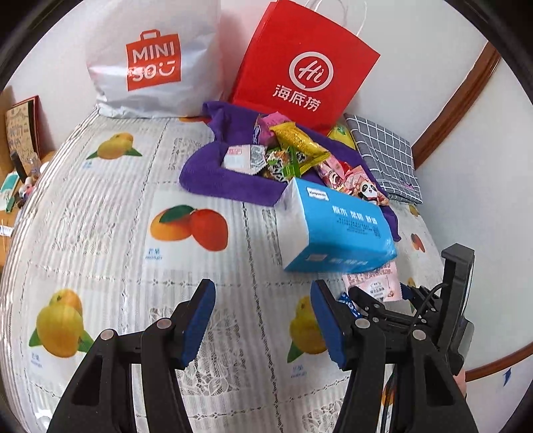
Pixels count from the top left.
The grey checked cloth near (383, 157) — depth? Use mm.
480 mm.
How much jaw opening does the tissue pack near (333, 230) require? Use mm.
97 mm.
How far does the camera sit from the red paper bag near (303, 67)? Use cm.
27.1 cm.
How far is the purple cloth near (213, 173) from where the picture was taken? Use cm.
21.5 cm.
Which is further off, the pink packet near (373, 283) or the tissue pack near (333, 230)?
The pink packet.
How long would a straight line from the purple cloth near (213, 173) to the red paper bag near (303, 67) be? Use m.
0.267 m.
